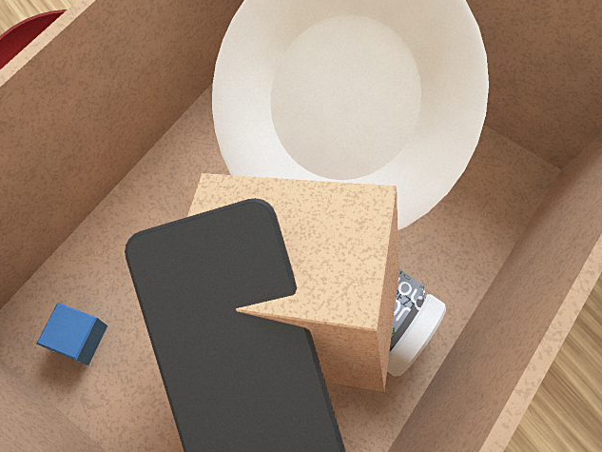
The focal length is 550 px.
How far away from the viewer does the surface at x=514, y=177 sit? Report lengths in centimetres. Number only. 46.8
Can you tell me which is farther away, the plate @ x=353, y=92 or the surface at x=500, y=72? surface at x=500, y=72
Let me know whether the cube @ x=72, y=333 is farther from the camera than 15 cm. Yes or no? Yes.
What's the straight distance from the surface at x=313, y=146 over to the plate @ x=353, y=92? Report lengths in centimetres. Number only. 4.3
